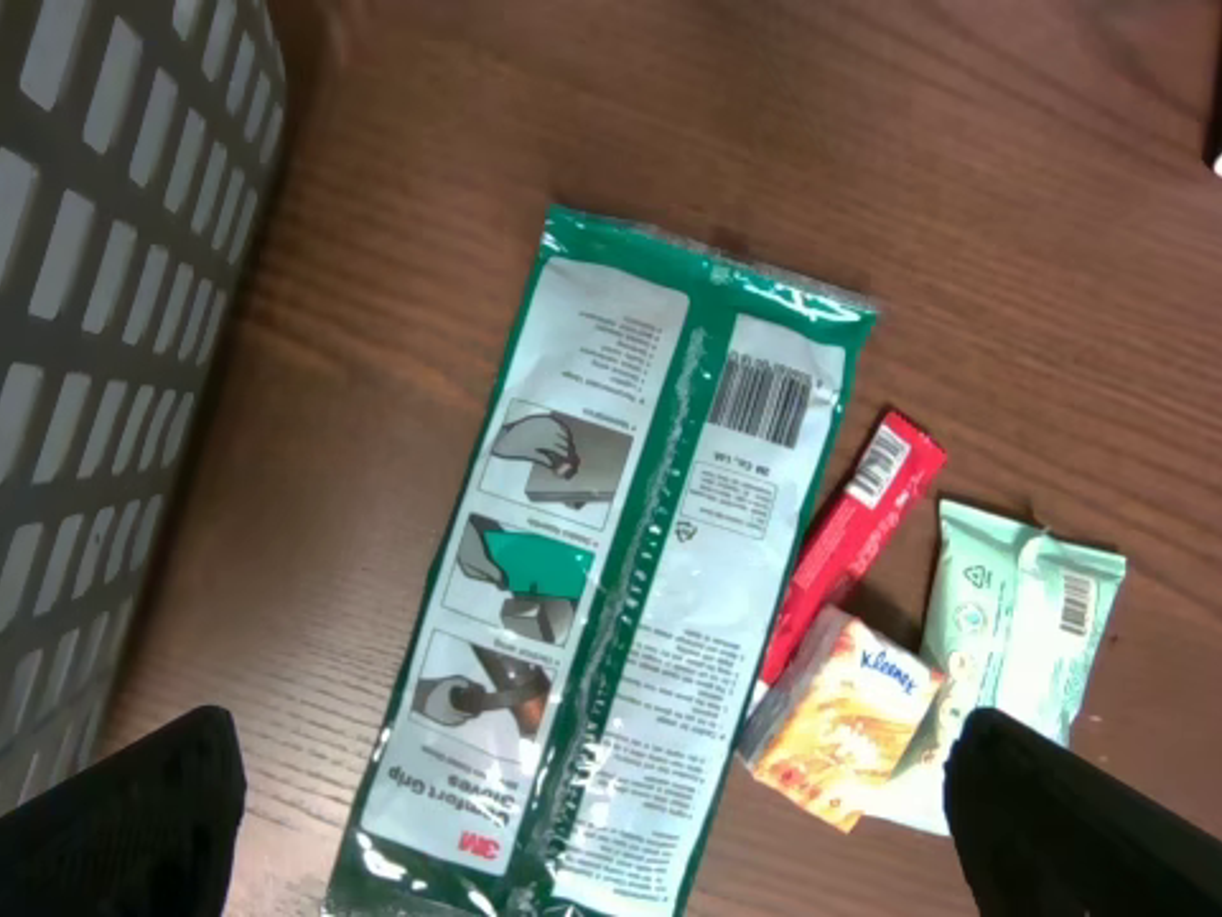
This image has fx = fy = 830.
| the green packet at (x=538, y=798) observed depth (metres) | 0.319 |
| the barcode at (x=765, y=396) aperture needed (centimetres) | 3.4 |
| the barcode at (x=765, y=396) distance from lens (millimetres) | 328 |
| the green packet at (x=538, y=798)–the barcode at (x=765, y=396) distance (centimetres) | 18.0 |
